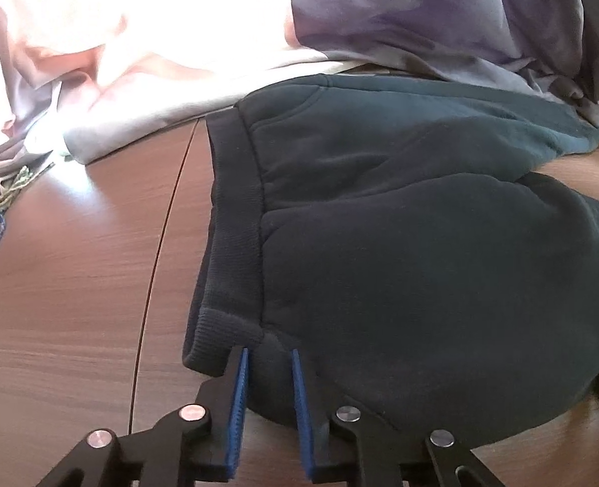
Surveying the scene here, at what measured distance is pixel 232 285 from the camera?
0.145 m

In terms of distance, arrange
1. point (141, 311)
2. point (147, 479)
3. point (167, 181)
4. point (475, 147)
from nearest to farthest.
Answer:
point (147, 479) < point (141, 311) < point (475, 147) < point (167, 181)

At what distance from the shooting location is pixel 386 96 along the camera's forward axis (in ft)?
0.875

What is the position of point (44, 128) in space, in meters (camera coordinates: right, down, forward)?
(-0.370, -0.189, 0.318)

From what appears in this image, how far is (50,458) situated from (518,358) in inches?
10.24

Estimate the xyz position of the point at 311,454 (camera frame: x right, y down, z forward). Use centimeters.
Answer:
(0.4, 5.1, 6.2)

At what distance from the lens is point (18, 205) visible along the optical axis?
0.926ft

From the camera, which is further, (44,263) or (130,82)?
(130,82)

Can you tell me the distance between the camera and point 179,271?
0.602 ft

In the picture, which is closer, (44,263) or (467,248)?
(467,248)

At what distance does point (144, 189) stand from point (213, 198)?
0.104 m

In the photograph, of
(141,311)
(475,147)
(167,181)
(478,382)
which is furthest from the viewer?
(167,181)

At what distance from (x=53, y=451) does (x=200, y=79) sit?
0.383 metres

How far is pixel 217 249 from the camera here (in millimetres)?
161

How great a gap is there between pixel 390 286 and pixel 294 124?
147 mm

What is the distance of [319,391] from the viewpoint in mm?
88

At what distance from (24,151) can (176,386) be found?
46.0 cm

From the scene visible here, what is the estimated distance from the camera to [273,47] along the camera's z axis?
1.082ft

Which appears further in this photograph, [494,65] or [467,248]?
[494,65]

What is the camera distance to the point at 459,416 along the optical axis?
98 mm

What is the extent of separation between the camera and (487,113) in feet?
0.914

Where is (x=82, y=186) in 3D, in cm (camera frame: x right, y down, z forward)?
(-23.3, -7.0, 27.2)

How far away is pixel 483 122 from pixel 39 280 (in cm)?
40.7
